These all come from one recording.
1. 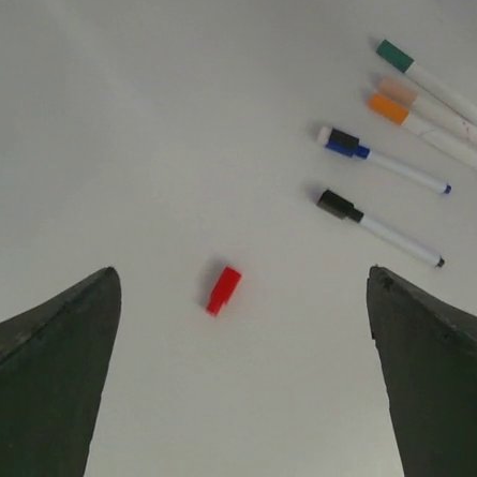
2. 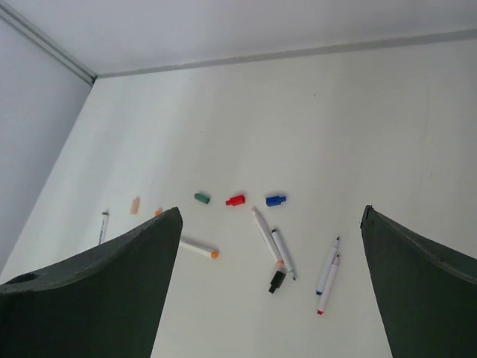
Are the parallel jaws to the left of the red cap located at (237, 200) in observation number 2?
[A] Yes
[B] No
[B] No
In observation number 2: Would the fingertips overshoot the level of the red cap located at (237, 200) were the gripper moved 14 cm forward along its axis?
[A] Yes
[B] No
[B] No
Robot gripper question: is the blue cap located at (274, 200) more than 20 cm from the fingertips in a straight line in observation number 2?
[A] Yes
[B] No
[A] Yes
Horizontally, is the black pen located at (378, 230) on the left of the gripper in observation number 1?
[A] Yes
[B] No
[B] No
